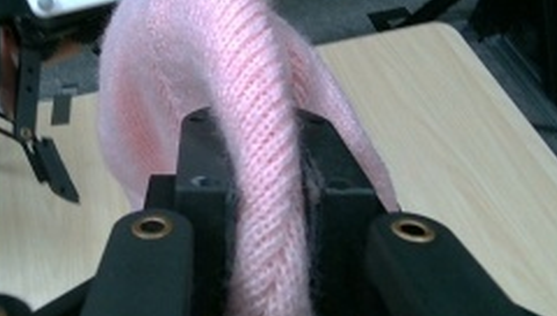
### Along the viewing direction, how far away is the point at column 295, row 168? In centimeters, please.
approx. 8.5 cm

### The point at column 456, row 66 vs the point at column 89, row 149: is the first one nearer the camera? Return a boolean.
false

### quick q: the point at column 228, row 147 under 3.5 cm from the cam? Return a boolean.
false

